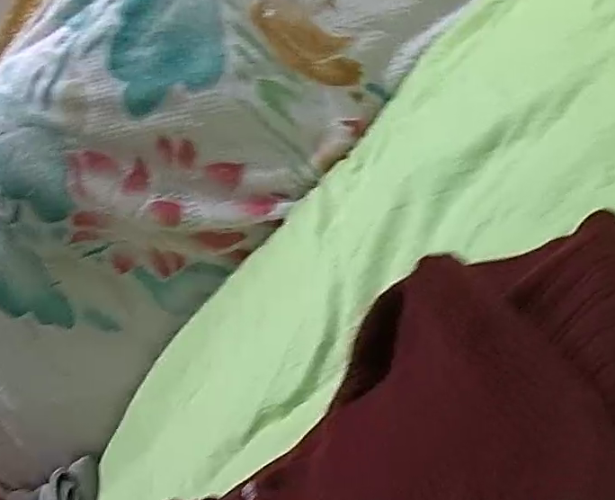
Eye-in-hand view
**Straight-line distance, pixel (219, 134) to pixel (434, 428)?
(A) 9.2 inches
(B) 16.0 inches**
B

**Does pixel (106, 239) lie beyond 40 inches of the camera?
(A) Yes
(B) No**
B

**Is pixel (396, 295) at less than 5 inches from the camera?
(A) No
(B) Yes**
A

**From this vantage point, how far off is pixel (526, 81)?
(A) 12.1 inches
(B) 20.4 inches
(C) 57.8 inches
(D) 34.3 inches**
A

